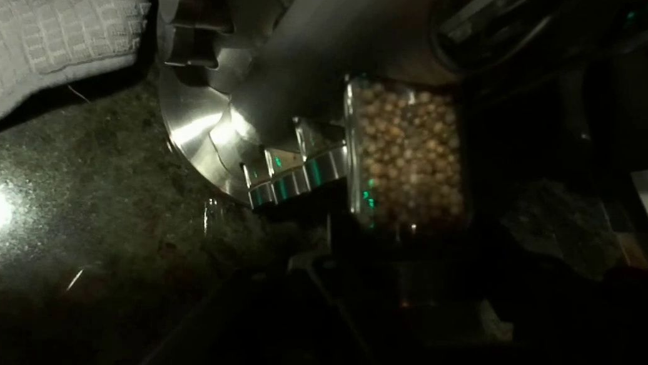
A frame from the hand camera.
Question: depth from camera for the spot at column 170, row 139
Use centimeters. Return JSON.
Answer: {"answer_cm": 34.9}

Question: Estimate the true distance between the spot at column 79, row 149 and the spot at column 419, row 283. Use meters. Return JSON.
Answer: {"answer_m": 0.298}

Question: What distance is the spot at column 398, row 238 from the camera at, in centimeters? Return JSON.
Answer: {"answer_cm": 14.0}

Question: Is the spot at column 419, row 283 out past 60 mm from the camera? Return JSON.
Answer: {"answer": true}

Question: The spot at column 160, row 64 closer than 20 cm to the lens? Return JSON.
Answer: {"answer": false}

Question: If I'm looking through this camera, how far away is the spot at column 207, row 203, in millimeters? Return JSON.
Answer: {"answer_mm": 368}

